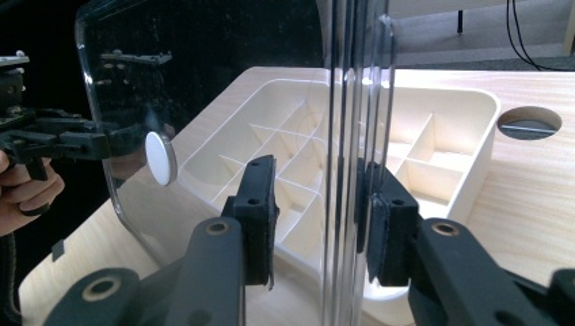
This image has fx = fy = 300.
Input: Range to point (414, 166)? No need to be exact. Tell me briefly.
Output: Close to 259 mm.
Input: Camera-to-point (558, 37) range? No need to be exact. Tell me briefly.
Output: About 1207 mm from the camera.
Input: What is the Euclidean distance between point (140, 247) and point (354, 254)? No need to be exact. Tell me briefly.
Output: Somewhere around 413 mm.
